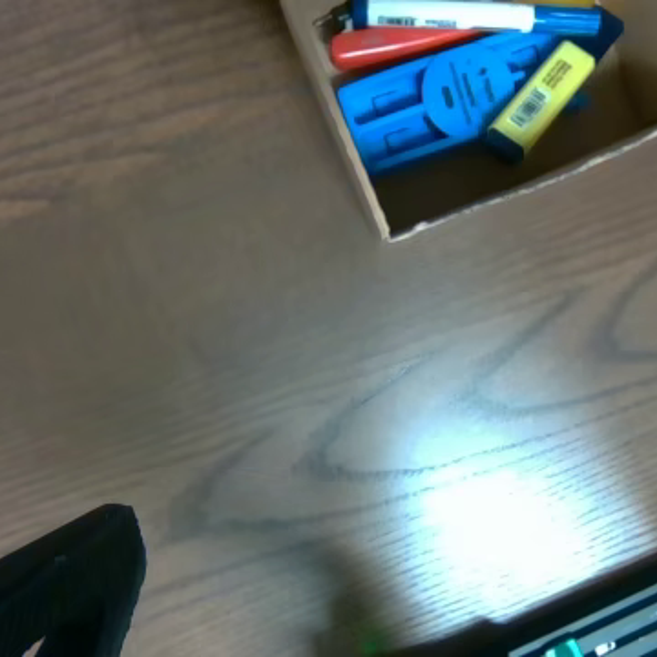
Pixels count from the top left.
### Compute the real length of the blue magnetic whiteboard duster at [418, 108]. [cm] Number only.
11.7

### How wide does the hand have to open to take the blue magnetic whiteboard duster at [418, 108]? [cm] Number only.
5.1

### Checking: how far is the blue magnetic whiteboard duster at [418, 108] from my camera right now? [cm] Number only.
34.2

